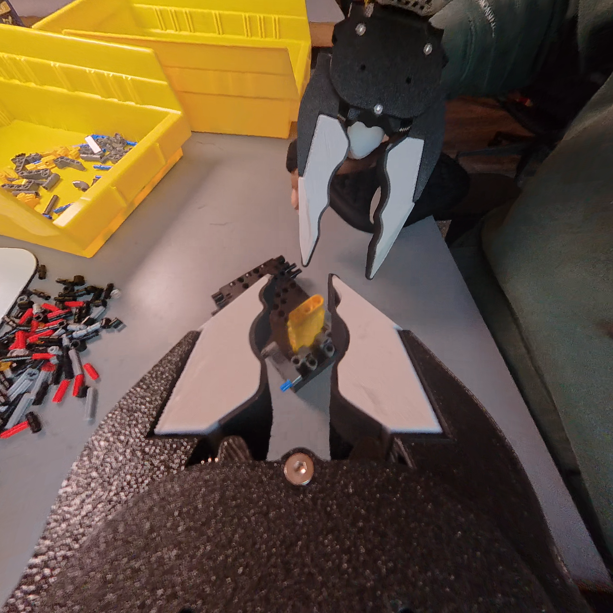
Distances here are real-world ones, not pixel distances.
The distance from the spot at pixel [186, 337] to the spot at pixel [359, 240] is 23.1 centimetres.
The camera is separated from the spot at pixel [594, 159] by 16.3 centimetres.
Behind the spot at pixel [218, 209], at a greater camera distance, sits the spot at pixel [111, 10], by 7.4 centimetres.
